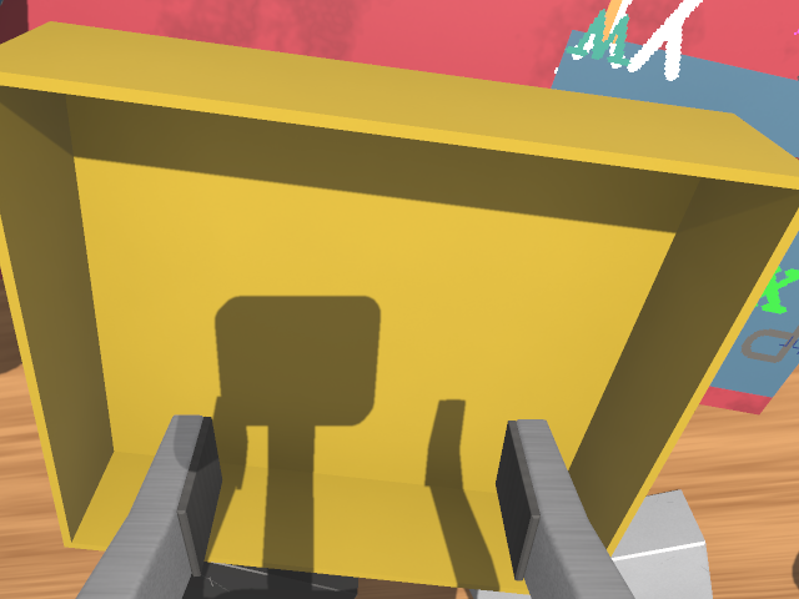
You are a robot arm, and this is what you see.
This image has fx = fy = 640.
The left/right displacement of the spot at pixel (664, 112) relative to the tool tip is 71 mm right.
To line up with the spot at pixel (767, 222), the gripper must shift right.
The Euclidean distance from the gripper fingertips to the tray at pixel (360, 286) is 59 mm.
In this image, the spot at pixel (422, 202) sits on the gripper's right.
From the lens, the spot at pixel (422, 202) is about 170 mm away.
